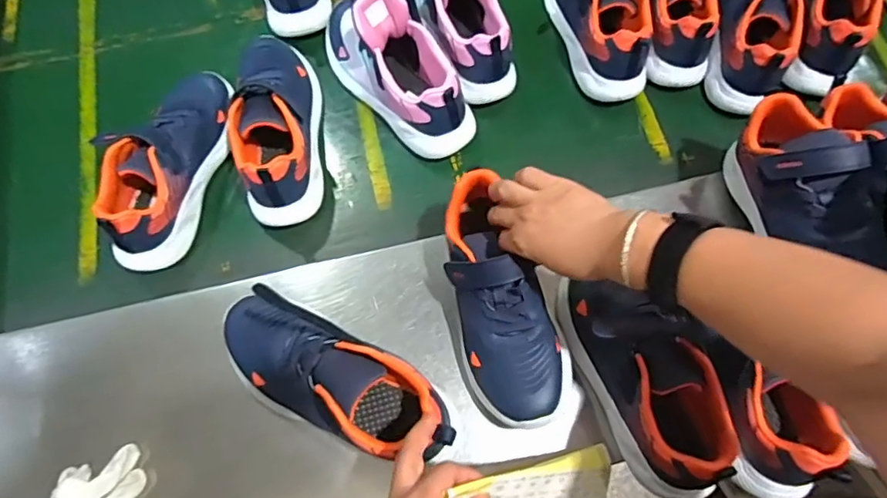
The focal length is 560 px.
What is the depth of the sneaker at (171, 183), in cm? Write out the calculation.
Edges: (182, 80), (169, 267)
True size across the line of sight ≈ 21.4 cm
Size in the image = √((182 - 169)² + (267 - 80)²) = 187 px
Depth = focal length · true size / size in the image = 560 · 21.4 / 187 = 64.1 cm
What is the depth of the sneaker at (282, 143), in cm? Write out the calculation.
Edges: (272, 35), (276, 227)
True size across the line of sight ≈ 22.5 cm
Size in the image = √((276 - 272)² + (227 - 35)²) = 192 px
Depth = focal length · true size / size in the image = 560 · 22.5 / 192 = 65.6 cm
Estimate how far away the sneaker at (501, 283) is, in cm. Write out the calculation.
Edges: (454, 184), (549, 422)
True size across the line of sight ≈ 24.5 cm
Size in the image = √((549 - 454)² + (422 - 184)²) = 256 px
Depth = focal length · true size / size in the image = 560 · 24.5 / 256 = 53.6 cm
